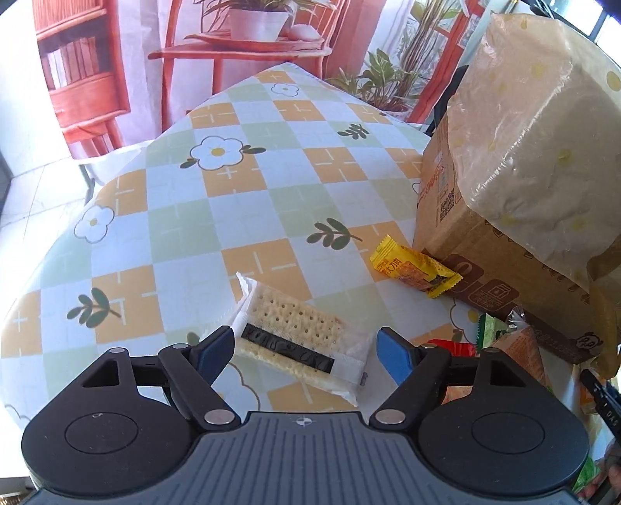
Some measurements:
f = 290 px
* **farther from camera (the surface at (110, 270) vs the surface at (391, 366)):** The surface at (110, 270).
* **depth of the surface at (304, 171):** 11 inches.
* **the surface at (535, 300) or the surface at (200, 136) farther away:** The surface at (200, 136).
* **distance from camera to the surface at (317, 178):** 11 inches.
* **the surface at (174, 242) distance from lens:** 8 inches.
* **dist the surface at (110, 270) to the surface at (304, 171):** 8 inches.
